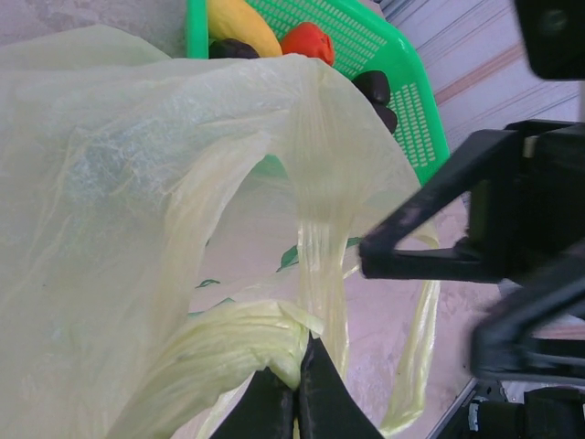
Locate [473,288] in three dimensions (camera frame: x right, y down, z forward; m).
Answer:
(0.323, 0.125, 0.621)

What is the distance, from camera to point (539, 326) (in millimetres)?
82

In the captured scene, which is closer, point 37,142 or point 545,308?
point 545,308

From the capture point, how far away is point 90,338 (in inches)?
9.73

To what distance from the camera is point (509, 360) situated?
84 millimetres

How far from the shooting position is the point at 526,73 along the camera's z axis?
640 mm

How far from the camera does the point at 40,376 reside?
0.747 ft

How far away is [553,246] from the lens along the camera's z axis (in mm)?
142

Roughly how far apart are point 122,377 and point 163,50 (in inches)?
12.30

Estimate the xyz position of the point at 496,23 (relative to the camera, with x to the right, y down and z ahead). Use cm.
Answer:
(38.8, -36.2, 65.8)

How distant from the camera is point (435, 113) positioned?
0.51 metres

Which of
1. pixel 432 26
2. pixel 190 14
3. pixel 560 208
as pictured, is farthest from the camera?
pixel 432 26

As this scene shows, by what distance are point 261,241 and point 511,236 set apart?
0.25 meters

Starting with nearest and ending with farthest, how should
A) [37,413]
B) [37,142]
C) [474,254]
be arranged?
[474,254], [37,413], [37,142]

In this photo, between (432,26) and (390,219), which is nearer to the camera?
(390,219)

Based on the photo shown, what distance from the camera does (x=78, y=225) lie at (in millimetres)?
255

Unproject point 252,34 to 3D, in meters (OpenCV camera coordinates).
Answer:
(-0.039, -0.196, 0.380)

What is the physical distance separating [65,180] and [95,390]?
0.15m

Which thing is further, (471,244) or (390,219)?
(471,244)

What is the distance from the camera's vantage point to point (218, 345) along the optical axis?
0.09 meters

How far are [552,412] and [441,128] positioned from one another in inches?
14.82

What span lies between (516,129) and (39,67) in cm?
32.4

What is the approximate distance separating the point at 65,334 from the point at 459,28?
814 millimetres
